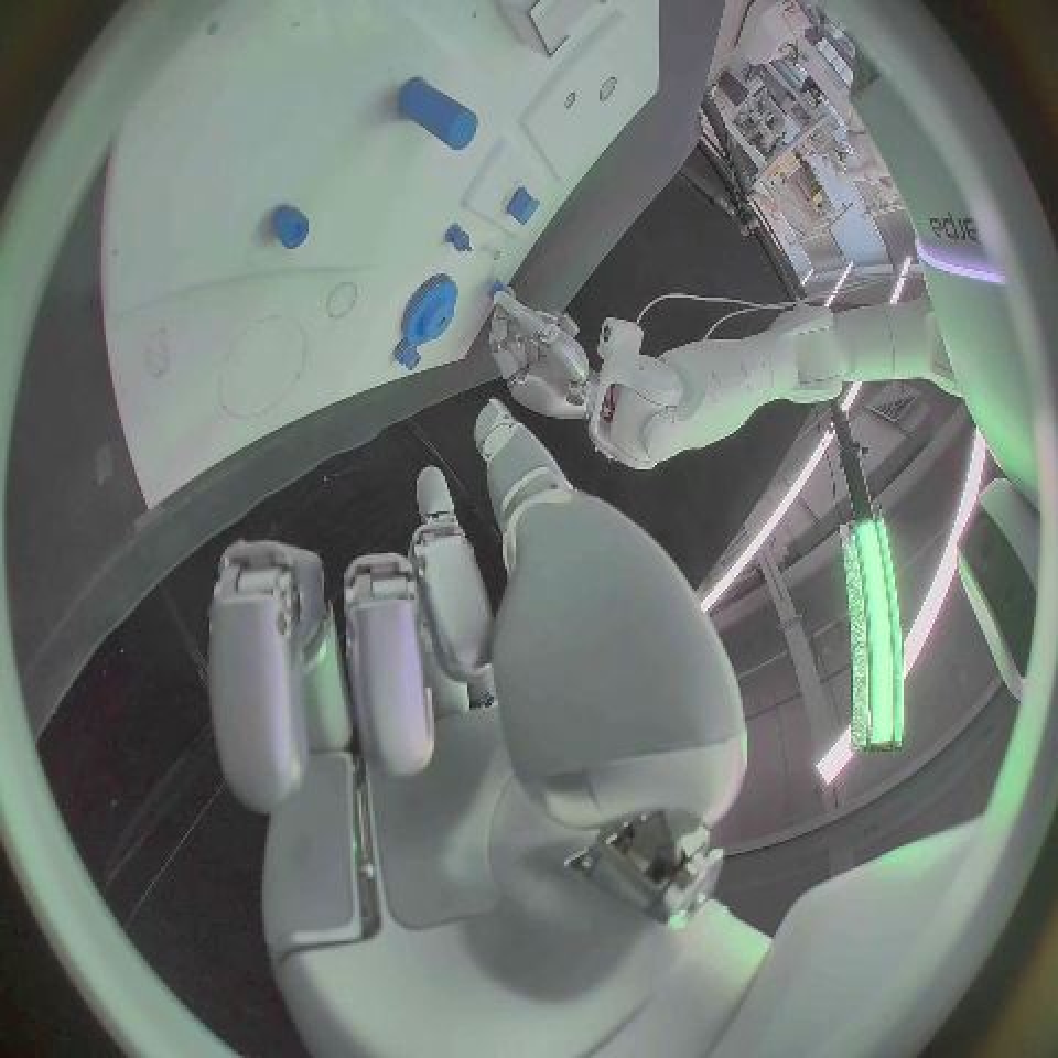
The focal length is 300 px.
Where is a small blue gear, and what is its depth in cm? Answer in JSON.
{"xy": [428, 314], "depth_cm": 23.0}
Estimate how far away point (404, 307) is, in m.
0.219
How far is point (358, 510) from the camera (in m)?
0.763
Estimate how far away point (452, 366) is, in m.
0.416
